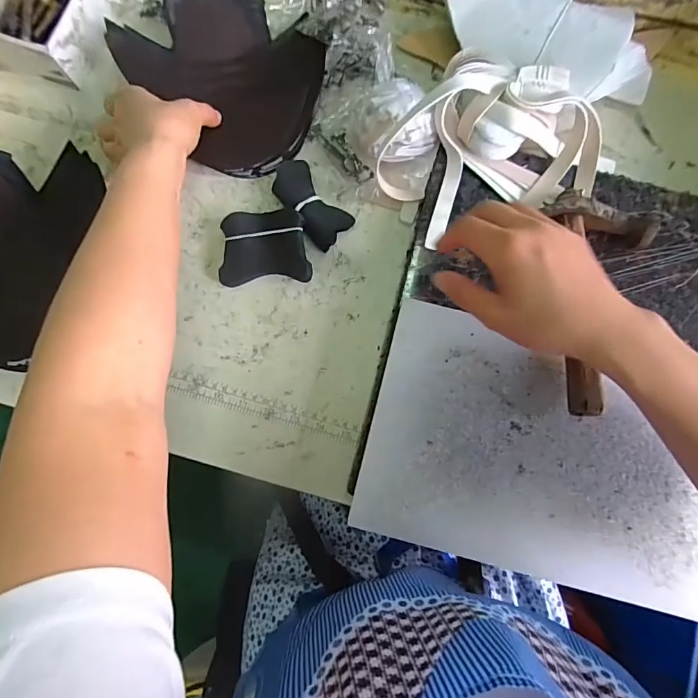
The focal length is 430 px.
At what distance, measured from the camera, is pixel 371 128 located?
15.74 inches

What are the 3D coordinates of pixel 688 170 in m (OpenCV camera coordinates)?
(0.349, -0.184, 0.441)

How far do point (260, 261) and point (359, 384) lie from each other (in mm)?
152

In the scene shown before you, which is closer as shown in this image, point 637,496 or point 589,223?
point 637,496

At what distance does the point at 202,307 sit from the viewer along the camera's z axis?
0.42 meters

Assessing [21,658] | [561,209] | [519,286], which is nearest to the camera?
[21,658]

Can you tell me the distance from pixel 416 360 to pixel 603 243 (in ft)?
0.71

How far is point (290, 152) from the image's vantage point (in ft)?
1.44

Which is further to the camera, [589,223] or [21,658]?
[589,223]

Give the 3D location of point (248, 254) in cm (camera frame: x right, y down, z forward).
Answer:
(-9.7, -9.1, 41.5)

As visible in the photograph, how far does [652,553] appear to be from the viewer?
0.34m

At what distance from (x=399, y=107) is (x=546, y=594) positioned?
1.718ft

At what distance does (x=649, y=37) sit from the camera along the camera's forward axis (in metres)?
0.44

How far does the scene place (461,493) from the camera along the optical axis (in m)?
0.35

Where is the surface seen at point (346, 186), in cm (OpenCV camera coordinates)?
(-0.3, -16.8, 44.3)

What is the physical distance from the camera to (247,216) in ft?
1.37

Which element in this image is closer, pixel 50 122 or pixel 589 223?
pixel 589 223

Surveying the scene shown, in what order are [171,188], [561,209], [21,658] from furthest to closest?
[561,209], [171,188], [21,658]

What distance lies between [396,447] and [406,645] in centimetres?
15.4

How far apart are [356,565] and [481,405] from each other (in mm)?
207

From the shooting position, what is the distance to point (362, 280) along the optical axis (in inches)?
16.79

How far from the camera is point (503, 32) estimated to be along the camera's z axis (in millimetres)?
415

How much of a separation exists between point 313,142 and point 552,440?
1.186 ft
